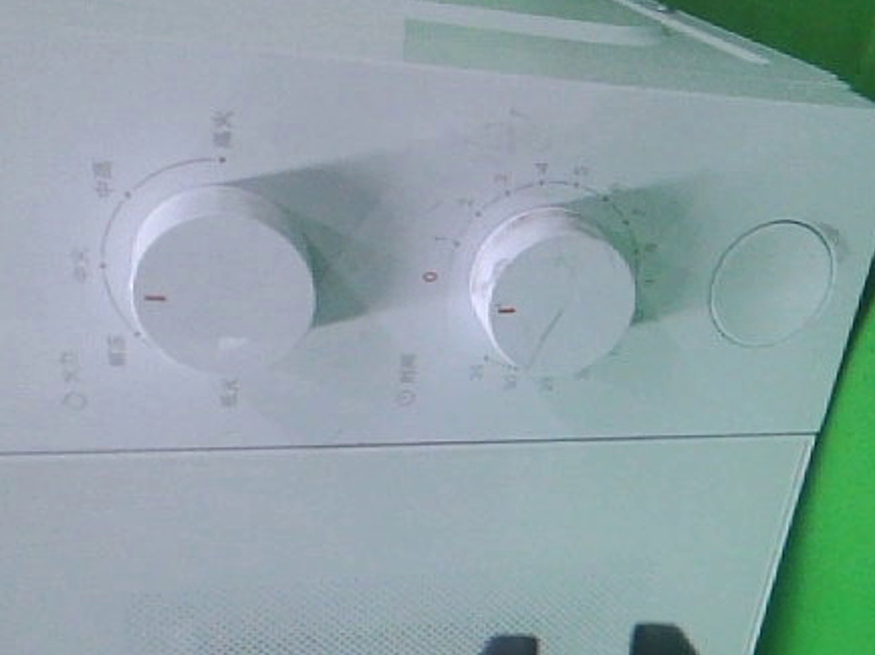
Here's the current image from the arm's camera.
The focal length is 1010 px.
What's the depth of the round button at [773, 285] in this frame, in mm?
Approximately 261 mm

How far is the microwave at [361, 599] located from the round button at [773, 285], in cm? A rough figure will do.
Approximately 14 cm

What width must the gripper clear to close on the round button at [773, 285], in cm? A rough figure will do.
Approximately 3 cm

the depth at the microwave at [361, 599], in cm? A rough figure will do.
Approximately 29 cm

